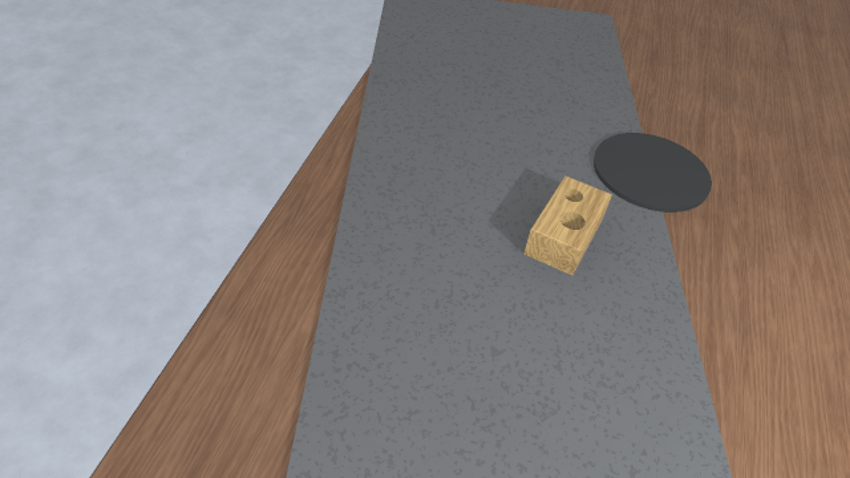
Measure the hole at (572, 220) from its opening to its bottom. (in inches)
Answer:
0.5
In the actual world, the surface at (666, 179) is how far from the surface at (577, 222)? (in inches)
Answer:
4.4
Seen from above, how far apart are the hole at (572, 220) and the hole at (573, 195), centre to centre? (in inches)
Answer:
1.1
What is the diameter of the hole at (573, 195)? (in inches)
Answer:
0.6
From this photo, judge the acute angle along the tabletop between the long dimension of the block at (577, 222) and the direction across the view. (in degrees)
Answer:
62
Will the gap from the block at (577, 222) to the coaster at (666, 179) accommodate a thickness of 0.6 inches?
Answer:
Yep
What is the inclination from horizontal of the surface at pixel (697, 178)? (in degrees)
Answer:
0
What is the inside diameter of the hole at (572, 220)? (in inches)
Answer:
0.7
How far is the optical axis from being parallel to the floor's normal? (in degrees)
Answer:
45
